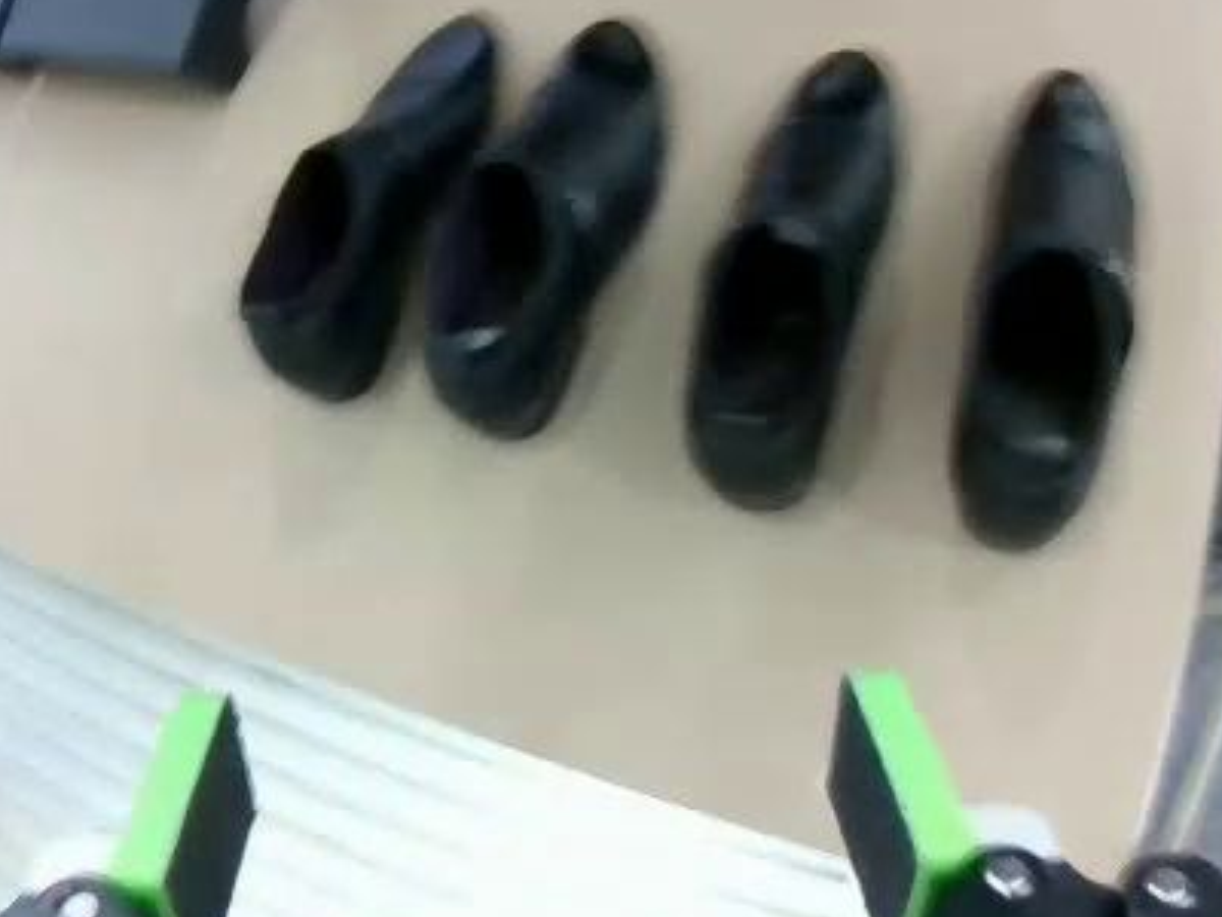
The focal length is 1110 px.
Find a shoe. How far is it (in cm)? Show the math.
Position in the image: (554, 203)
Endpoints: (463, 184), (620, 259)
Size in pixels = √((620 − 463)² + (259 − 184)²) = 174 px
True size ≈ 9.6 cm
Distance = focal length × true size ÷ size in pixels = 1110 × 9.6 ÷ 174 = 61.2 cm
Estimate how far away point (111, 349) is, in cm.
73.2
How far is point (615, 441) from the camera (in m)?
0.601
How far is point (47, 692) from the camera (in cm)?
81.1
